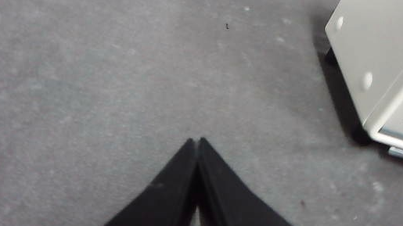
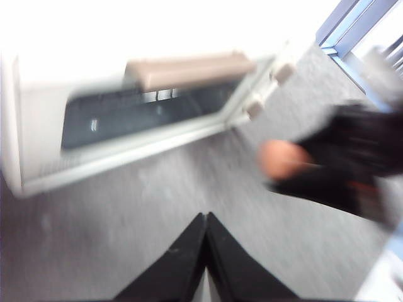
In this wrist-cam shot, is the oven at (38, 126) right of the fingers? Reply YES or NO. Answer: NO
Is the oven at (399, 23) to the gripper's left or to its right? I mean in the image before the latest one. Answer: Looks like right.
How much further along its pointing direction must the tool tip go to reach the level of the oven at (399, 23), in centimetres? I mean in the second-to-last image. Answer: About 20.1 cm, forward only.
